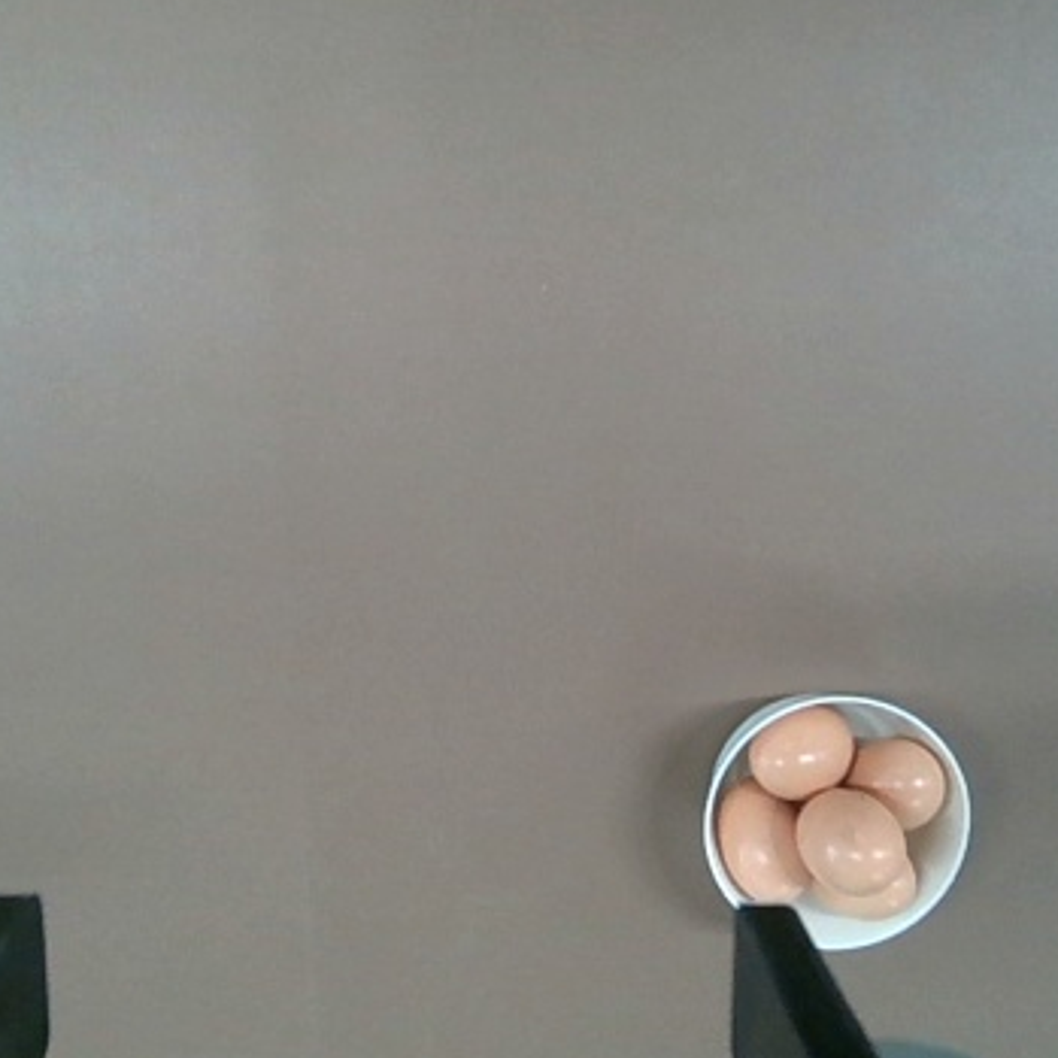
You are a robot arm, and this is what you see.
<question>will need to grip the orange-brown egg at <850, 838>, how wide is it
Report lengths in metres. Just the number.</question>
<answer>0.048</answer>
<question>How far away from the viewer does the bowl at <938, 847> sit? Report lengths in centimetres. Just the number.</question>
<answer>51.8</answer>
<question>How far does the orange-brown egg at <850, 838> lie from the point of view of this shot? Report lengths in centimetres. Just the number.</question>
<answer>49.9</answer>
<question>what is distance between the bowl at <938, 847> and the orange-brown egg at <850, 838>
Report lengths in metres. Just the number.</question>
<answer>0.050</answer>
